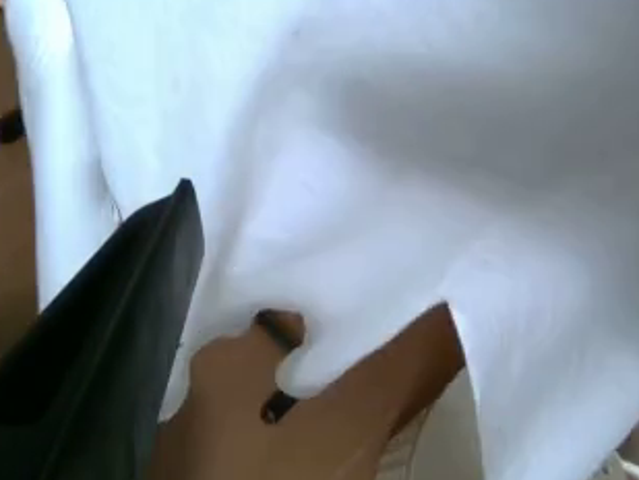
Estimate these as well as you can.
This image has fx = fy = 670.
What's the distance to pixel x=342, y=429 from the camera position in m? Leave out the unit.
1.31

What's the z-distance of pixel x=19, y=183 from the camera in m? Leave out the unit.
1.32

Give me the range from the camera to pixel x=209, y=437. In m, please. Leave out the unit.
1.25

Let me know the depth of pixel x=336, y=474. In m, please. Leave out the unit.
1.28

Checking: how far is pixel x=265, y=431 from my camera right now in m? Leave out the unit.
1.28

